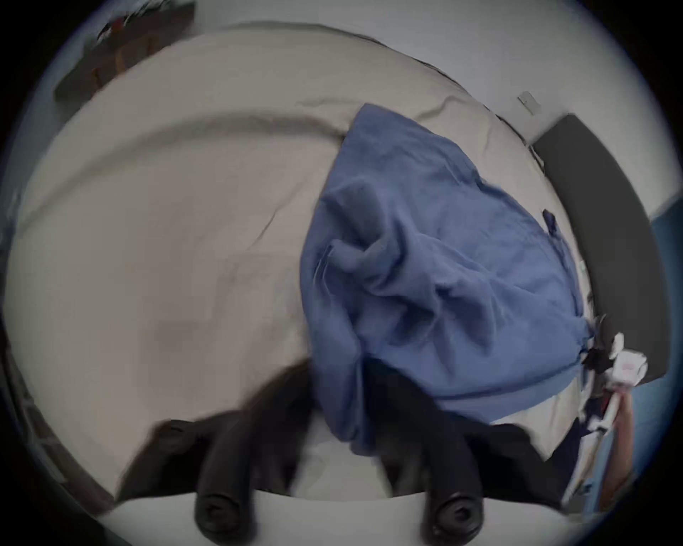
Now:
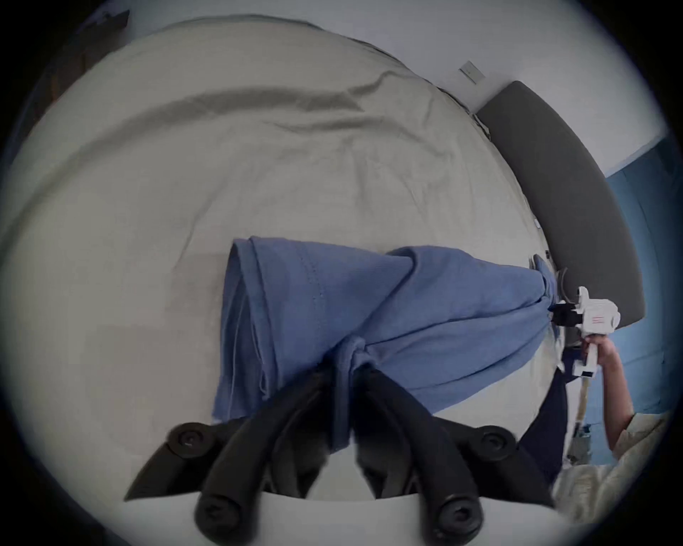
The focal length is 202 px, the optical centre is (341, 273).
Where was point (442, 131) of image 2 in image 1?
[500, 160]
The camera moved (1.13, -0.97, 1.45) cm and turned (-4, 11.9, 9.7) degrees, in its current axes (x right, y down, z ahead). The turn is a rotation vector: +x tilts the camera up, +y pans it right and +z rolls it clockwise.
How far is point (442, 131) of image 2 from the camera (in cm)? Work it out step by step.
In image 1: (500, 160)
Lens distortion: too large to triangulate
Estimated depth: about 32.6 cm
